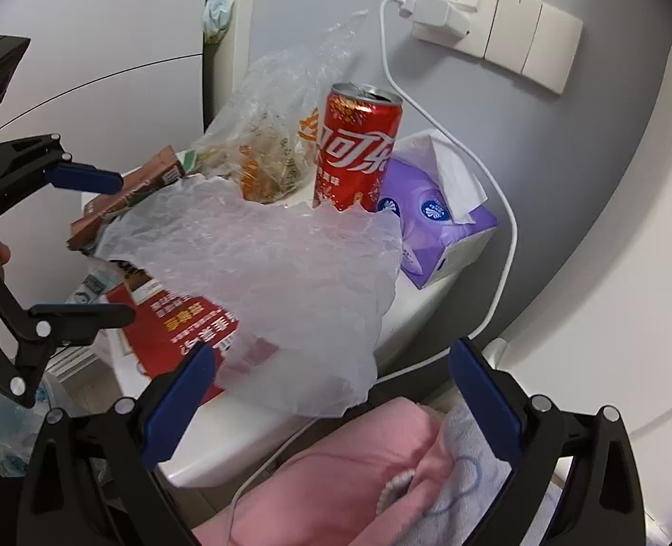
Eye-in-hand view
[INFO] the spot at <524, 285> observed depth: 0.279 m
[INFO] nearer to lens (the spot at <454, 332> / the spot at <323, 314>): the spot at <323, 314>
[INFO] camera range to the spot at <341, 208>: 0.225 m
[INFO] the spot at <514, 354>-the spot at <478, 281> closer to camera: the spot at <514, 354>
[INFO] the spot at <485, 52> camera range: 0.191 m
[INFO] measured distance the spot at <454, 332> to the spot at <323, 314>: 0.292 m
